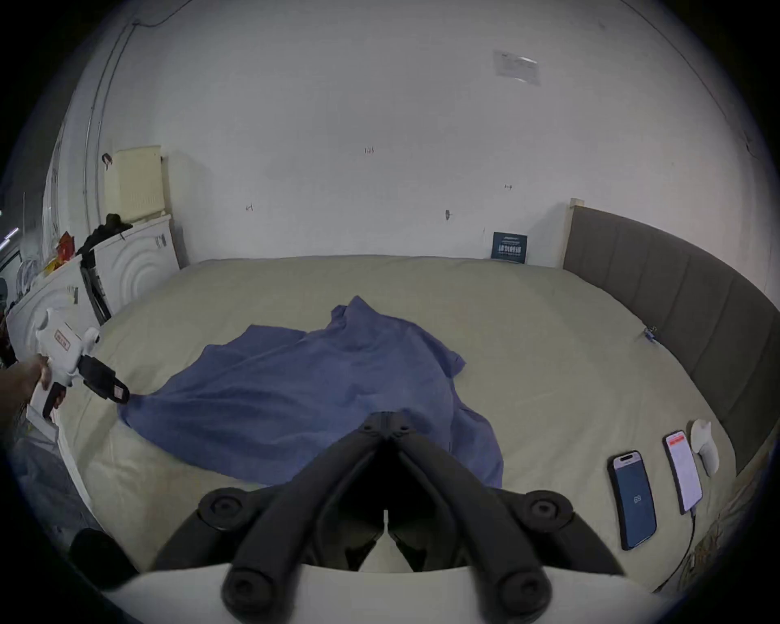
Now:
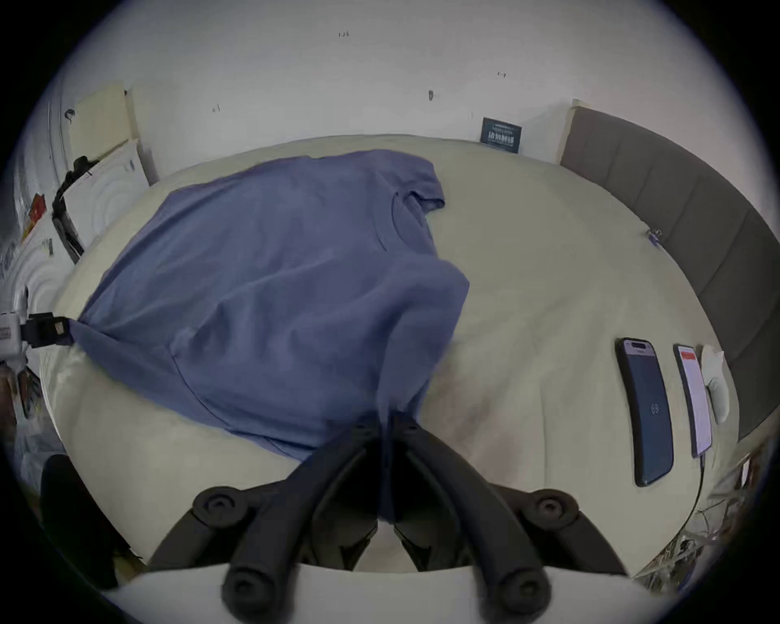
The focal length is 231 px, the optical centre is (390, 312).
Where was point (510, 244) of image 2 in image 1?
[531, 405]
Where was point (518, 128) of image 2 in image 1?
[524, 237]
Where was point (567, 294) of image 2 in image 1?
[572, 439]
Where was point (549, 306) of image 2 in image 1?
[558, 454]
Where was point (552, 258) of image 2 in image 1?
[562, 409]
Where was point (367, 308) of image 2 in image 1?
hidden
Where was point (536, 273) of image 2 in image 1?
[550, 428]
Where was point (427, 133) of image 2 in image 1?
[444, 252]
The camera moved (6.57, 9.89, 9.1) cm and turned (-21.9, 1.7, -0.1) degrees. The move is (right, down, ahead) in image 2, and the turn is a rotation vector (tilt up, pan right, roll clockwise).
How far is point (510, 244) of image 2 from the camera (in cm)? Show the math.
Same point in image 1: (531, 405)
Lens distortion: too large to triangulate
Depth by eye ≈ 23.4 cm
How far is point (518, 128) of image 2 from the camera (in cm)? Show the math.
Same point in image 1: (524, 237)
Lens distortion: too large to triangulate
Depth by eye ≈ 66.2 cm
